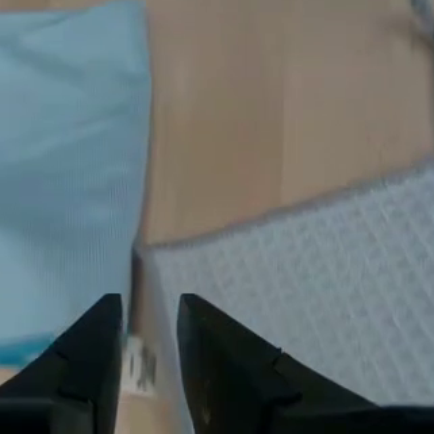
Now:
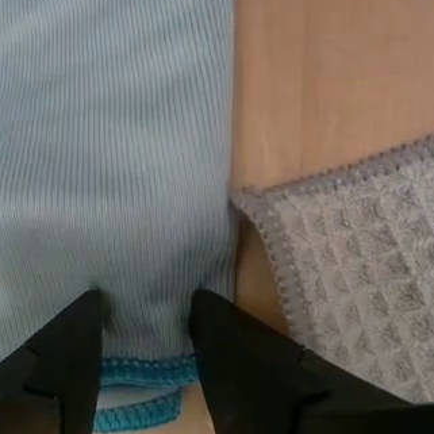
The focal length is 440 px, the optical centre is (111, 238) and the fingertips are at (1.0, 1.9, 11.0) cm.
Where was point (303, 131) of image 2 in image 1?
[175, 217]
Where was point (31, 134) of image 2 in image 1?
[33, 205]
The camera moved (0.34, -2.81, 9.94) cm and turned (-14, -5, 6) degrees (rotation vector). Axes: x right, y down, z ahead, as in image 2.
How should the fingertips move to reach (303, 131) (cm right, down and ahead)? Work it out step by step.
Match in image 1: (175, 217)
Lens distortion: small
Without the rotation = (175, 217) rotated by (14, 5, -6) degrees = (210, 95)
Parallax in x = 210 − 303 = -93 px
Pixels from centre = 210 − 111 = 99 px
Depth = (focal length × move right − pixels from centre × move ahead) ÷ parallax = (440 × 0.34 − 99 × 9.94) ÷ (-93) = (149.6 − 984.06) ÷ (-93) = -834.46 ÷ (-93) = 9.0 cm
Right of the camera = (x − centre x) × depth ÷ focal length = (303 − 111) × 9.0 ÷ 440 = 3.9 cm
Down from the camera = (y − centre y) × depth ÷ focal length = (131 − 238) × 9.0 ÷ 440 = -2.2 cm
From the fingertips = (right, down, depth) − fingertips = (3.9, -2.2, 9.0) − (1.0, 1.9, 11.0) = (2.9, -4.1, -2.0) cm
Between the fingers? no
